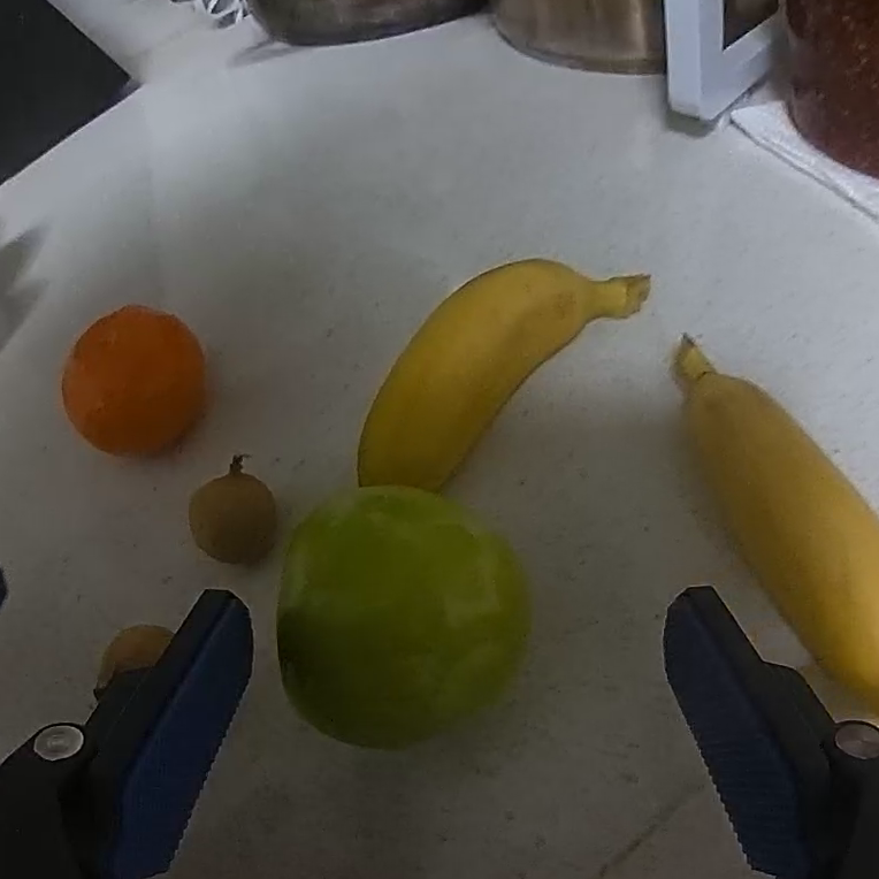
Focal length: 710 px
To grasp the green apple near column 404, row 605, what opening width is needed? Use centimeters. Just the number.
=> 4.5
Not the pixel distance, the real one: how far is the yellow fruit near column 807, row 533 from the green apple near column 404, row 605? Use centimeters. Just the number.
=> 8.0
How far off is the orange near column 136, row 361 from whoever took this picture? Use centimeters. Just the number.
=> 18.8
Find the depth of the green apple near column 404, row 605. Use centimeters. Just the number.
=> 11.5
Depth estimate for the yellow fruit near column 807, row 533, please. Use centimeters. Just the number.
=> 12.8
